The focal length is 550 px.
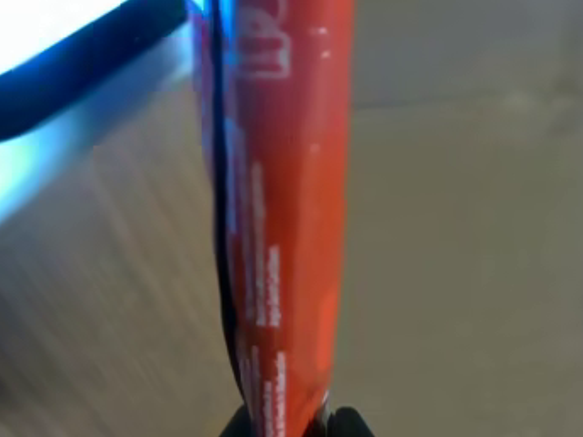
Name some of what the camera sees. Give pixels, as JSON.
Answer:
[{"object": "thin red packet", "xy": [283, 183]}]

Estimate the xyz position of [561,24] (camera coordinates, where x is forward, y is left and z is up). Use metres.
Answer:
(0.166, -0.082, 0.059)

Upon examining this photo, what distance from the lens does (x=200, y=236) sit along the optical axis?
8.01 inches

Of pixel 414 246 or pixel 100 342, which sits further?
pixel 414 246

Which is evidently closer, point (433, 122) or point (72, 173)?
point (72, 173)

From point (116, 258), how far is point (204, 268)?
0.046 m

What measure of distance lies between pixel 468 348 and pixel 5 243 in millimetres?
210

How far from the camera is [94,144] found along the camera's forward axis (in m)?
0.156

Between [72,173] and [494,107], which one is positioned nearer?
[72,173]

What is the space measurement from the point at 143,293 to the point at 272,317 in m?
0.120

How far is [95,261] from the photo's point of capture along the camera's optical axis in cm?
15.9

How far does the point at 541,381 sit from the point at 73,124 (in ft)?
0.771

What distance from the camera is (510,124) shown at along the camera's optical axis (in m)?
0.190

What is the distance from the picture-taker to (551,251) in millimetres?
214

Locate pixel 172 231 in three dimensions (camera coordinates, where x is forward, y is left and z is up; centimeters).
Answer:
(18.9, 4.1, -0.4)

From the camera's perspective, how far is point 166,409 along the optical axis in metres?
0.189

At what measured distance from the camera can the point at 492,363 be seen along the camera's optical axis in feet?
0.865

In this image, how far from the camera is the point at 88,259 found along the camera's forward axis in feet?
0.513
